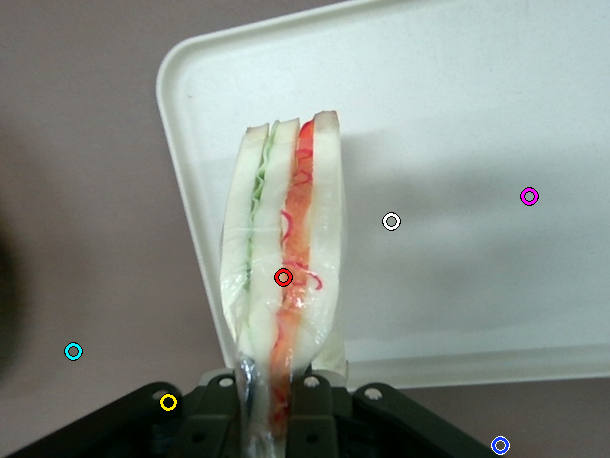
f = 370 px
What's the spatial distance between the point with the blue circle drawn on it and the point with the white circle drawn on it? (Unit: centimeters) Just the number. 20.8
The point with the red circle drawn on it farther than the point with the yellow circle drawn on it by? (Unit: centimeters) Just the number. 3.8
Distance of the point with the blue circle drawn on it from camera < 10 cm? no
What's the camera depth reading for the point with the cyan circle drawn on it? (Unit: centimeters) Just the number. 32.7
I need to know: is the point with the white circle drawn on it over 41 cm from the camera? no
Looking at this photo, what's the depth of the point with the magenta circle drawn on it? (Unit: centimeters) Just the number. 24.2
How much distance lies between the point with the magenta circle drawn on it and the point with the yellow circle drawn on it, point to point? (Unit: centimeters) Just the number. 24.3
